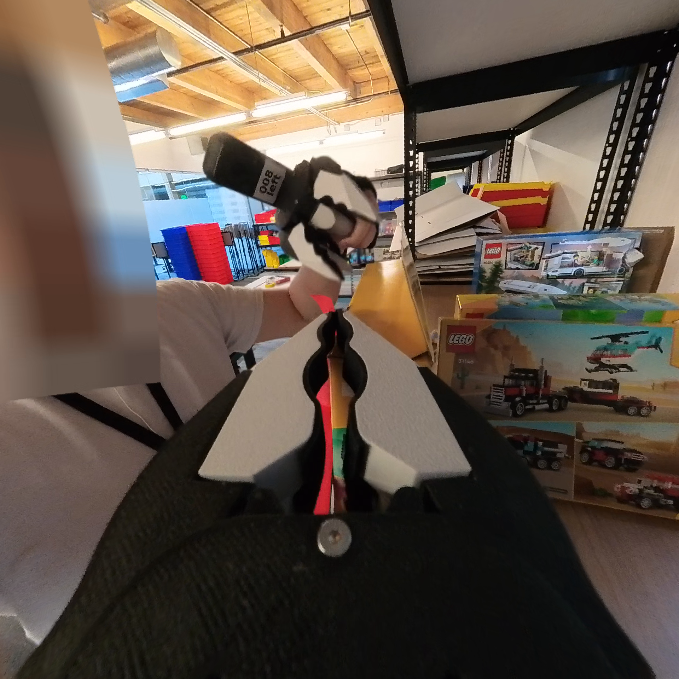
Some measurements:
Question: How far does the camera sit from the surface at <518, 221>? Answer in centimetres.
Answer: 137.8 centimetres

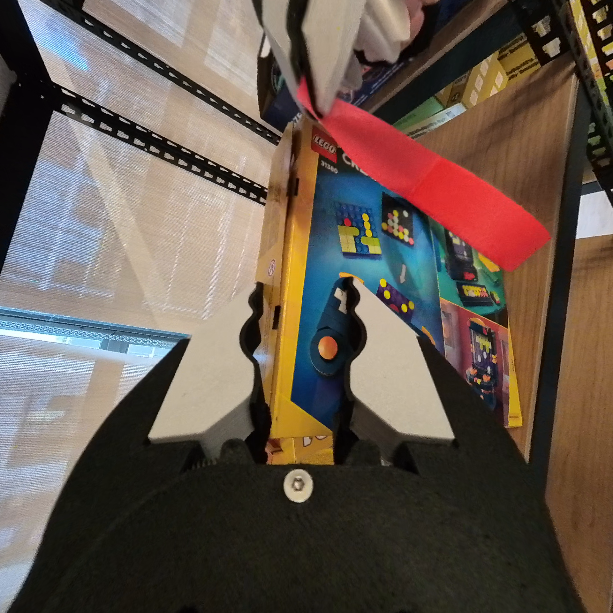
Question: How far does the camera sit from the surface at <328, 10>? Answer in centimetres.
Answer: 9.5 centimetres

